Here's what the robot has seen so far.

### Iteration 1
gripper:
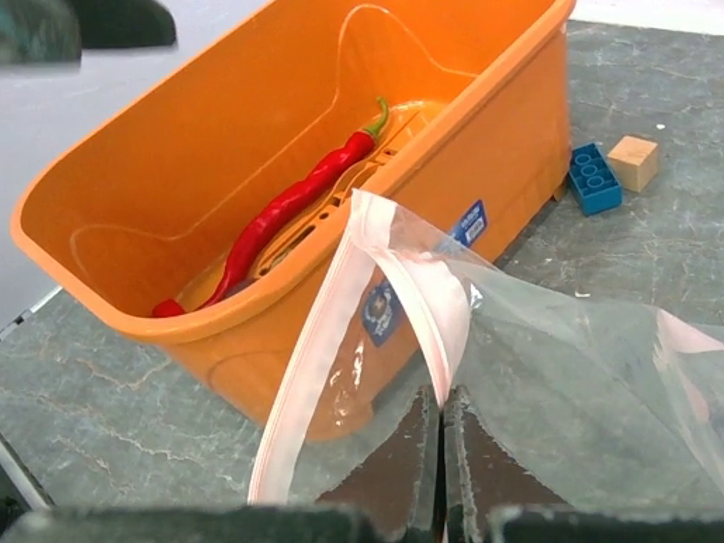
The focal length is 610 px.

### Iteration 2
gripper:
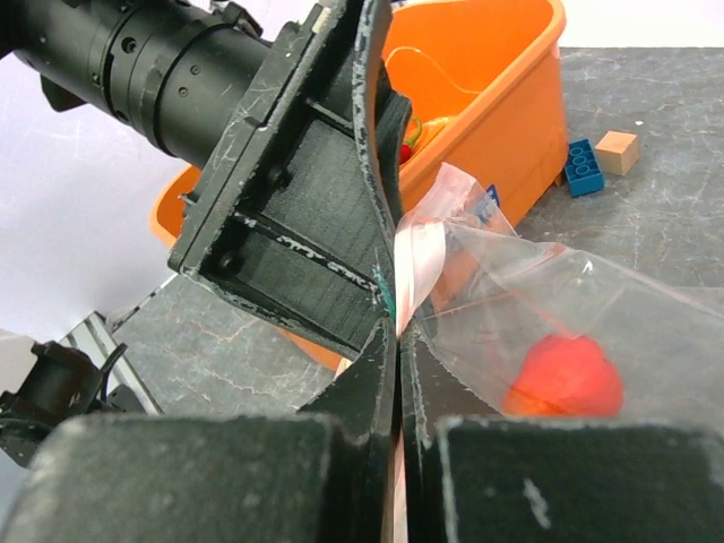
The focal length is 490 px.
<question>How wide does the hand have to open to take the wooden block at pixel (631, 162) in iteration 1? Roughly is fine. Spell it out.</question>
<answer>Four centimetres</answer>
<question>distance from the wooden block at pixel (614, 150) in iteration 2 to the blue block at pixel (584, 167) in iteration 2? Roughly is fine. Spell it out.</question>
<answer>Three centimetres</answer>
